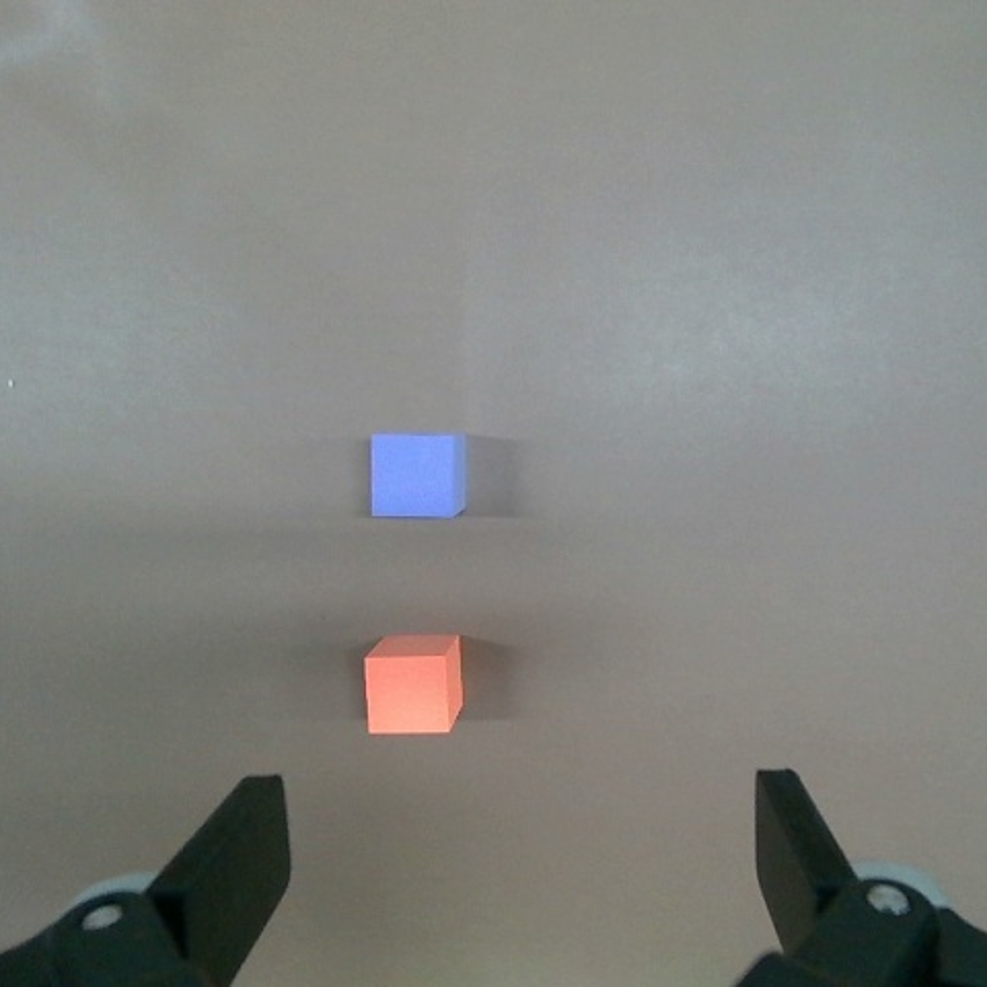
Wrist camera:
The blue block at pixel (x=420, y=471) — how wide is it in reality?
6.8 cm.
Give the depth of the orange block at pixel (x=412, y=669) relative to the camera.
59.8 cm.
